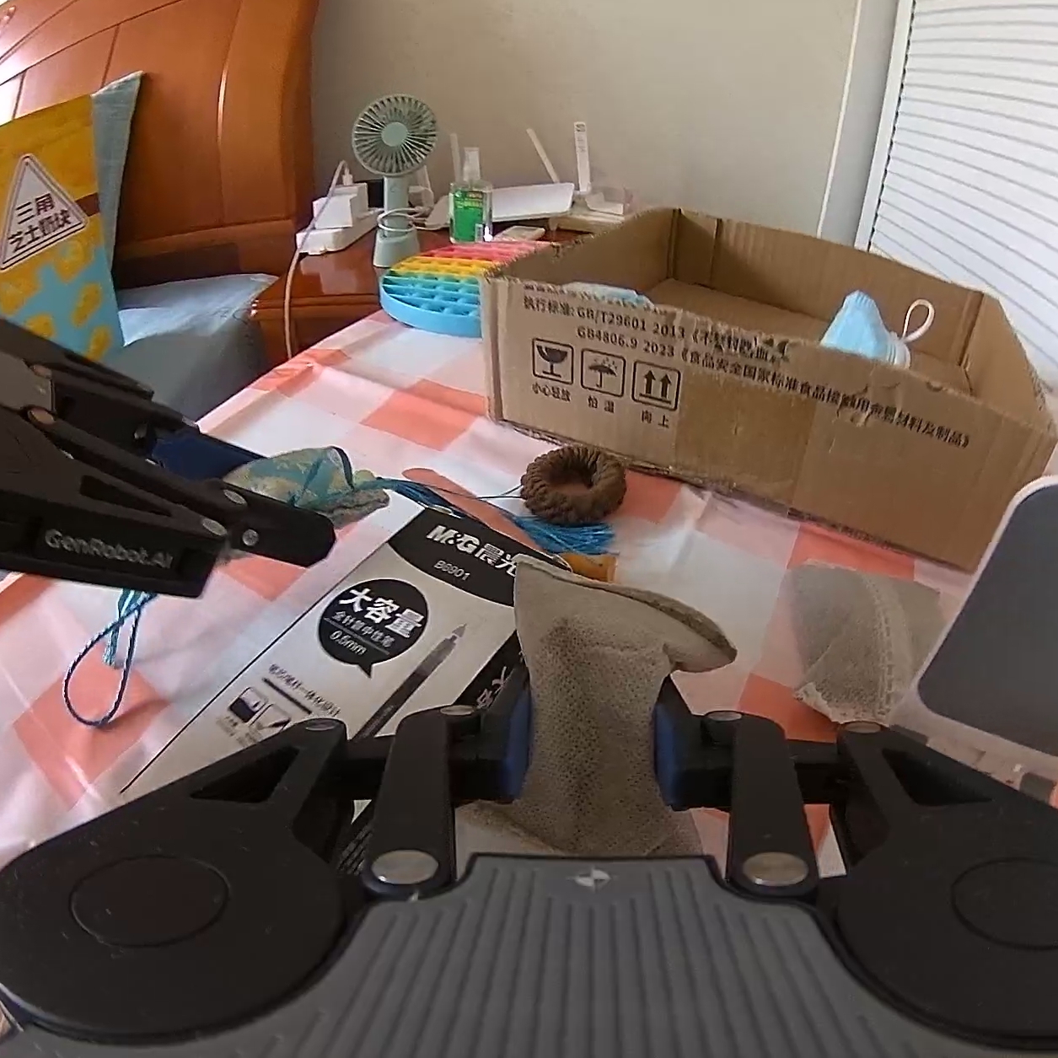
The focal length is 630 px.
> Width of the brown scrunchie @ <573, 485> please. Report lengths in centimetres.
4.3 centimetres
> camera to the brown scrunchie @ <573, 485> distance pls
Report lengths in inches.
10.5 inches
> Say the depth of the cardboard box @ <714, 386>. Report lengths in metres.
0.246 metres
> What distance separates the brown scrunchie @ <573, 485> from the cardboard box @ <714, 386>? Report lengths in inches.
2.8 inches
